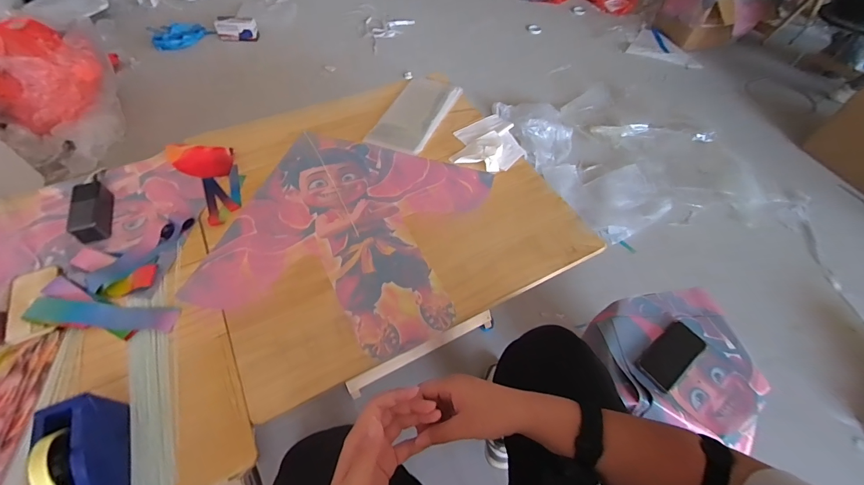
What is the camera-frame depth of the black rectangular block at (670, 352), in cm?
79.4
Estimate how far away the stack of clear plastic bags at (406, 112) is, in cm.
109.8
